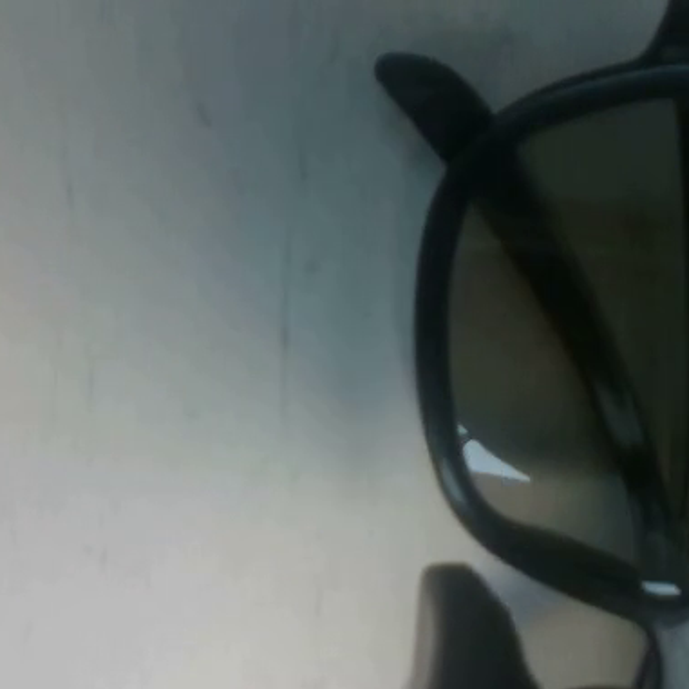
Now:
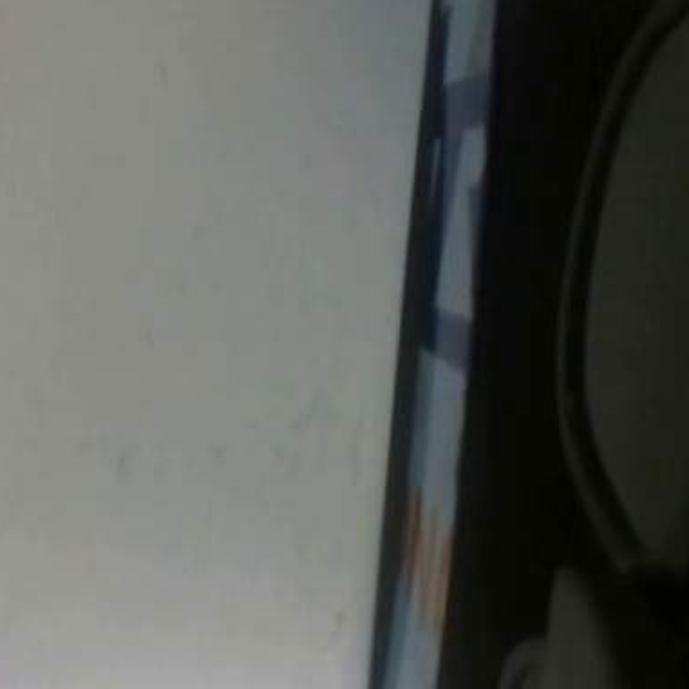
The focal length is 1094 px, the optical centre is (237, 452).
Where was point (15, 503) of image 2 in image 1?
out of view
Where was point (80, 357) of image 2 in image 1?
out of view
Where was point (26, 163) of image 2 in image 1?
out of view
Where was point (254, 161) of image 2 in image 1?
out of view
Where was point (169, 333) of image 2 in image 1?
out of view
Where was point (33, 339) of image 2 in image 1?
out of view
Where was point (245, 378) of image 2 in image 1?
out of view
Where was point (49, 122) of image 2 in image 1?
out of view
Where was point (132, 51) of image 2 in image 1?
out of view
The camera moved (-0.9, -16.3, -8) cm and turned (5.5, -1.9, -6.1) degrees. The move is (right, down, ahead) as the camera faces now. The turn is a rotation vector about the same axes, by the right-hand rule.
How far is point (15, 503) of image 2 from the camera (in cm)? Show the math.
Match in image 1: out of view, so can't triangulate
Estimated depth: about 18.6 cm
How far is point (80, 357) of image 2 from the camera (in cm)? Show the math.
Match in image 1: out of view, so can't triangulate
Estimated depth: about 18.2 cm
